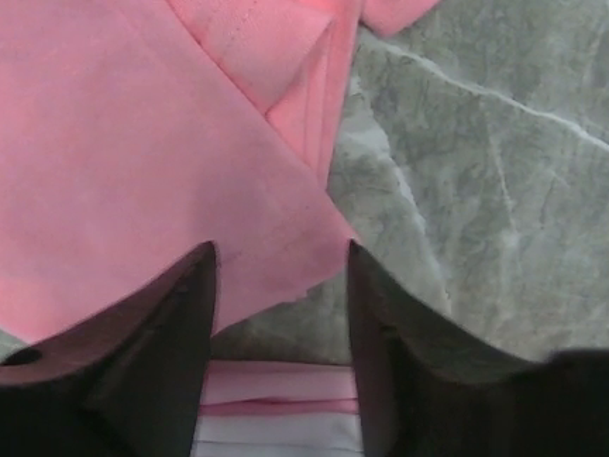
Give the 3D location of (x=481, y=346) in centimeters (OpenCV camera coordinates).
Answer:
(2.6, 1.7, 8.2)

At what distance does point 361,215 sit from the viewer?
0.18m

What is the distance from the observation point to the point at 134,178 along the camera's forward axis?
15.2cm

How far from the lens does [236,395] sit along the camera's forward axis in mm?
189

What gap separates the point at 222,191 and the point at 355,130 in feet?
0.14

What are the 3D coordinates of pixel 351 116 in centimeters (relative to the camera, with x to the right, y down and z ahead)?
(1.3, -3.2, 15.6)

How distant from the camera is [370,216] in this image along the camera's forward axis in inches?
6.95

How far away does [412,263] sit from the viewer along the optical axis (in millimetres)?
190

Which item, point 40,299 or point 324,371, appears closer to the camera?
point 40,299

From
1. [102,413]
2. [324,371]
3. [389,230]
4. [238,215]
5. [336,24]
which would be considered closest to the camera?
[102,413]

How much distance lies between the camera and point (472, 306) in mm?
205

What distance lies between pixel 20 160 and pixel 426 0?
0.371 ft

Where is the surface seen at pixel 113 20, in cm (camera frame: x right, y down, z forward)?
(-4.6, -5.0, 12.9)

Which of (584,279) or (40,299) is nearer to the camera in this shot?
(40,299)

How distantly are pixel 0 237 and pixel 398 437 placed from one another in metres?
0.13

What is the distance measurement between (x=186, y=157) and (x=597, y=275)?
0.15 m

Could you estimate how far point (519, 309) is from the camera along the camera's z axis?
21.0 centimetres

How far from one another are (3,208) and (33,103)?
0.105 feet

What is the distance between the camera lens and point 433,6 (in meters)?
0.14

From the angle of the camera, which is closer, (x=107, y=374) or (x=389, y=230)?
(x=107, y=374)

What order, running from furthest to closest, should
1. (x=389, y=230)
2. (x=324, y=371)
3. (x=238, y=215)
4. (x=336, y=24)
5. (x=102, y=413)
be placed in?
(x=324, y=371) → (x=389, y=230) → (x=238, y=215) → (x=336, y=24) → (x=102, y=413)

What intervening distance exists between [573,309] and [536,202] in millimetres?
57

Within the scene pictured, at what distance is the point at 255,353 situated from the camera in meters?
0.20
